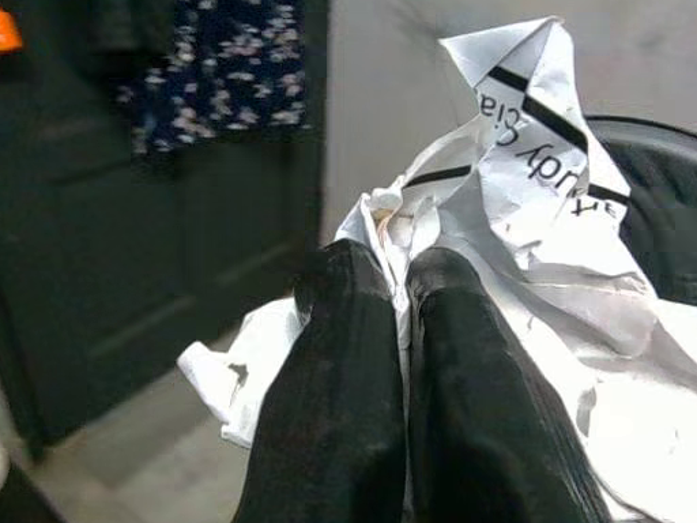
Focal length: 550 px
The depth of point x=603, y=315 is 11.1 cm.
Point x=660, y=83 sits 89.3 cm from the camera.
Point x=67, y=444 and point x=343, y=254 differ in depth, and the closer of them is point x=343, y=254.
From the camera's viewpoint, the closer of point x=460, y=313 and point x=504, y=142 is point x=460, y=313.
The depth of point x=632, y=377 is 10.9 cm.
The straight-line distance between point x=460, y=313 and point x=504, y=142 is 5.0 cm.
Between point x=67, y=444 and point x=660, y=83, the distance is 118.9 cm.
